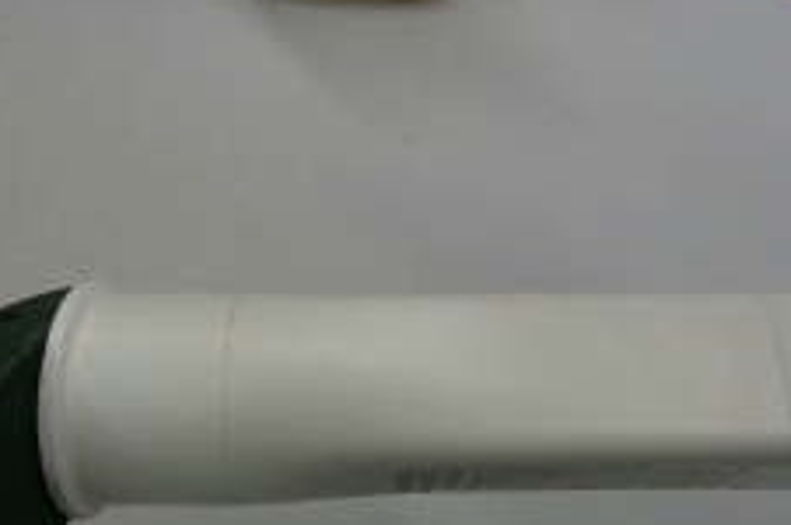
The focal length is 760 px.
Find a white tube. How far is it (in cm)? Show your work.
Position in the image: (225, 397)
Edges: (465, 298), (472, 487)
Apparent size = √((472 - 465)² + (487 - 298)²) = 189 px
Physical size ≈ 1.8 cm
Distance from the camera = focal length · physical size / apparent size = 760 · 1.8 / 189 = 7.2 cm
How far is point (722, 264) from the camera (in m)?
0.225
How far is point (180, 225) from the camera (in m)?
0.199
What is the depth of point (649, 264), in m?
0.220
